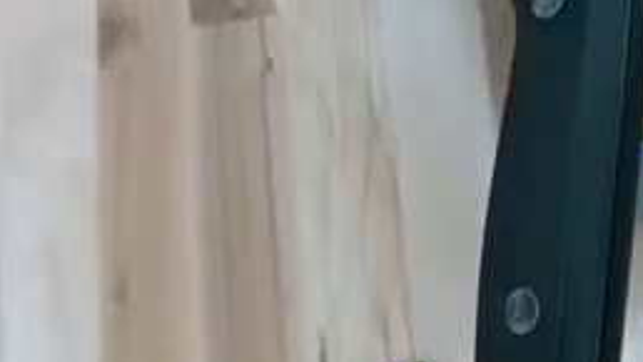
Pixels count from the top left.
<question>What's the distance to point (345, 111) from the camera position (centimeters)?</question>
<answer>36.7 centimeters</answer>
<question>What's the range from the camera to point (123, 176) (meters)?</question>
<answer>0.380 meters</answer>
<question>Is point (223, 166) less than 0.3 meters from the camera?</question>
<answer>no</answer>
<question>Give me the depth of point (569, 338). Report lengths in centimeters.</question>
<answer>9.5 centimeters</answer>
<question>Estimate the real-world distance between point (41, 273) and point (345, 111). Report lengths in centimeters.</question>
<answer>14.8 centimeters</answer>
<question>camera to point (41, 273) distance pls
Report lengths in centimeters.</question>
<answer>37.4 centimeters</answer>
